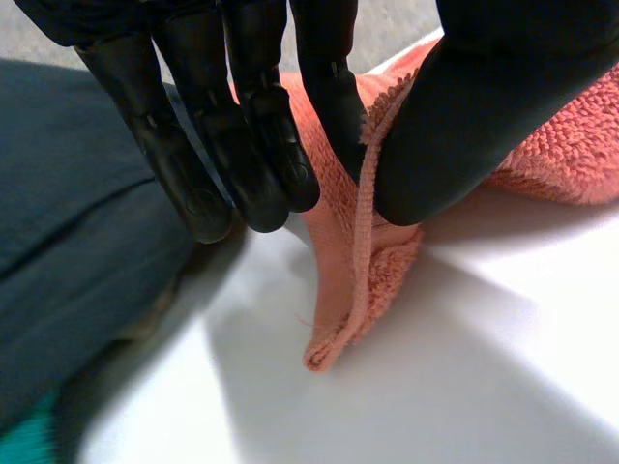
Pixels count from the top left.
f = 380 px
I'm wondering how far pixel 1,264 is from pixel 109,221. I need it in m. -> Looks like 0.04 metres.
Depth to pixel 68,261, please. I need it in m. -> Pixel 68,261 sits about 0.15 metres away.
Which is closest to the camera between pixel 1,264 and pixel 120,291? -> Pixel 1,264 is nearer the lens.
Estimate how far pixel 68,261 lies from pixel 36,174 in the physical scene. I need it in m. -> Roughly 0.04 metres.
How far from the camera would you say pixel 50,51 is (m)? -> 0.44 metres.
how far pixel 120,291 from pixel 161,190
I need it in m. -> Around 0.05 metres, point to point.
